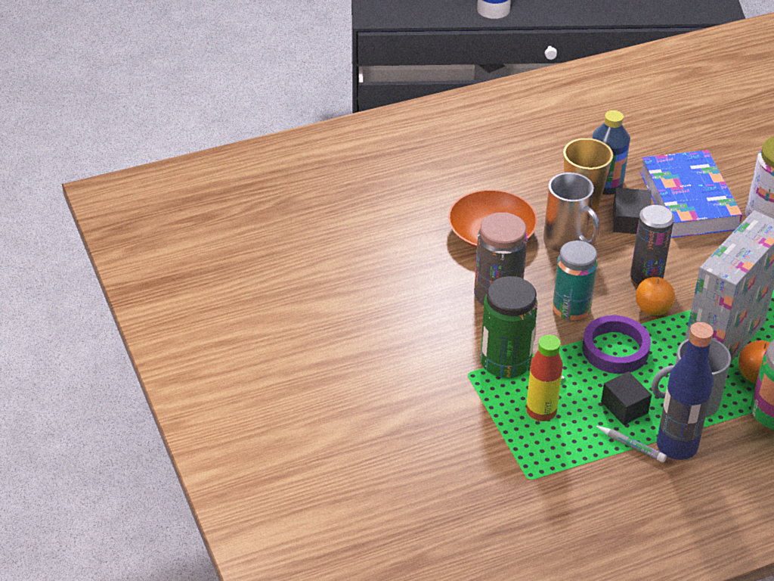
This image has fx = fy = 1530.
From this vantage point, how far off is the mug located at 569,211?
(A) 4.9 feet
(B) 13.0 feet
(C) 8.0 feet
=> C
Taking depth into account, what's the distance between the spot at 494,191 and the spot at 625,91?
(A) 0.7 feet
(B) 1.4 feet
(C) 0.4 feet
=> B
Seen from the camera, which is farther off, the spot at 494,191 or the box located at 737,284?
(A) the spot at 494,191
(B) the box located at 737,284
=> A
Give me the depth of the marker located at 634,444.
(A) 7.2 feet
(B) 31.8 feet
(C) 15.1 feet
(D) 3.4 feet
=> A
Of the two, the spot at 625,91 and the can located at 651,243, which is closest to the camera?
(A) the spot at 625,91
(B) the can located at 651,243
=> B
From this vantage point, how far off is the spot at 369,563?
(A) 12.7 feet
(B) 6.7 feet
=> B
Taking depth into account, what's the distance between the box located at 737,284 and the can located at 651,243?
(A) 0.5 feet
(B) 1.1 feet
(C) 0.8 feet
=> C
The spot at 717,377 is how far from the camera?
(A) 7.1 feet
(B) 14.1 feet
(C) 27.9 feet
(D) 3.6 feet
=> A
